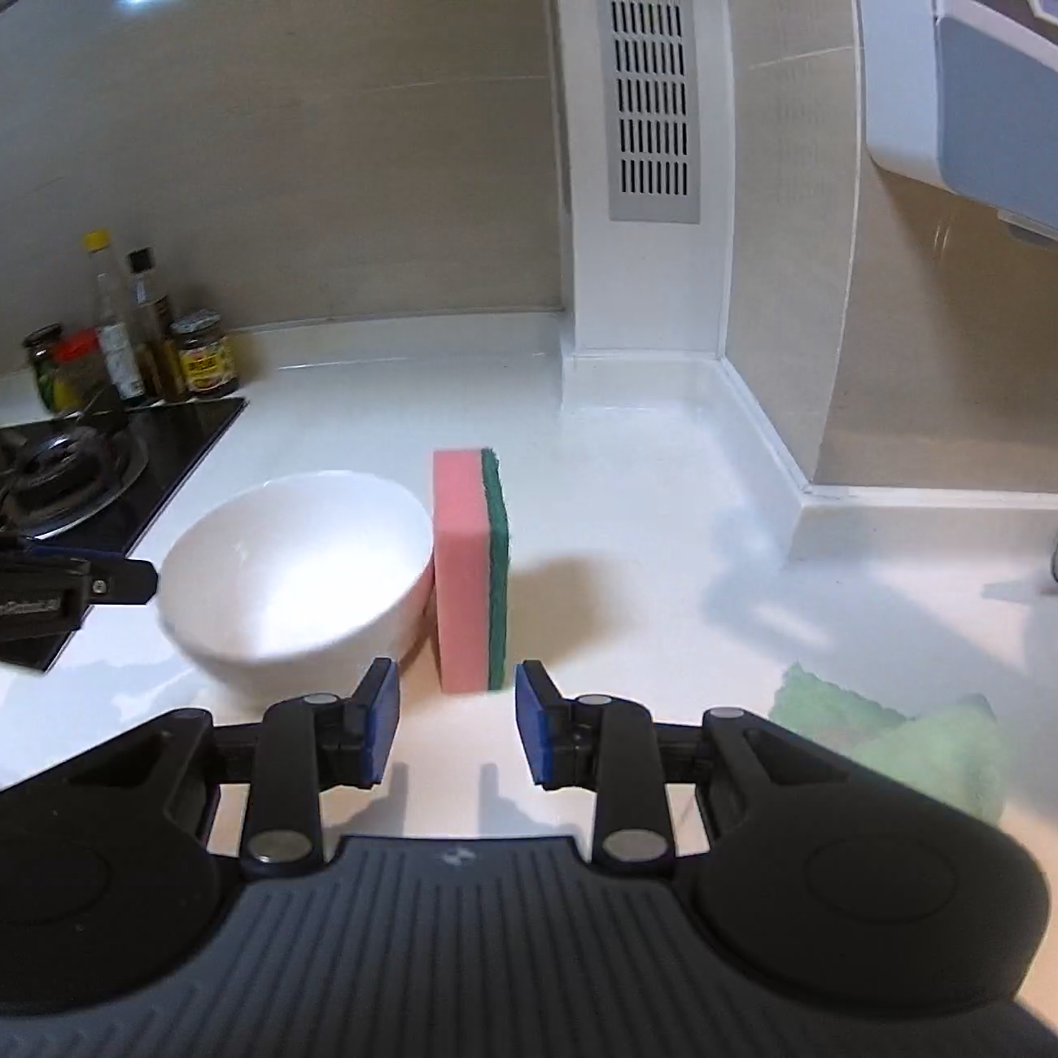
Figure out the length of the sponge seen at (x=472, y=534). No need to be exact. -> 130 millimetres
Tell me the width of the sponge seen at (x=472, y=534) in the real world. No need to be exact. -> 34 millimetres
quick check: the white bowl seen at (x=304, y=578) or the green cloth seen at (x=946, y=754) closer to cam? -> the green cloth
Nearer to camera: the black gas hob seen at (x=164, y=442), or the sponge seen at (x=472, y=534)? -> the sponge
